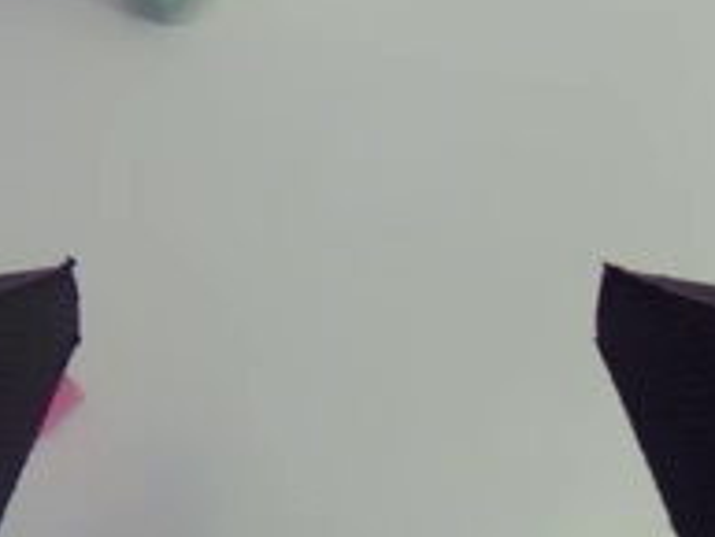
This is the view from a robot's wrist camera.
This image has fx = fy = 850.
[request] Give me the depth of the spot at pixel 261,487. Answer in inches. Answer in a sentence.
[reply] From the viewpoint of this photo, the spot at pixel 261,487 is 11 in away.
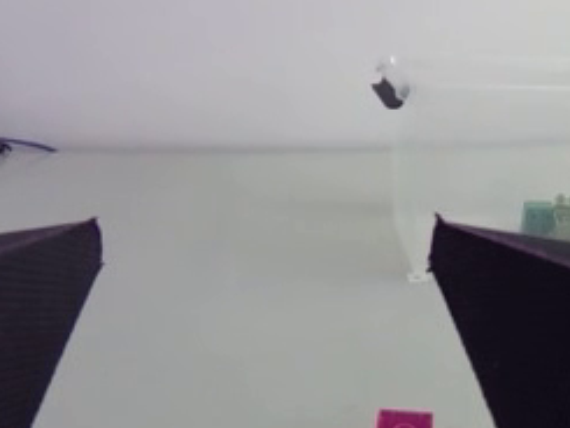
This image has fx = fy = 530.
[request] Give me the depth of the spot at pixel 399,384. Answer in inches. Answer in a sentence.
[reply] From the viewpoint of this photo, the spot at pixel 399,384 is 13 in away.
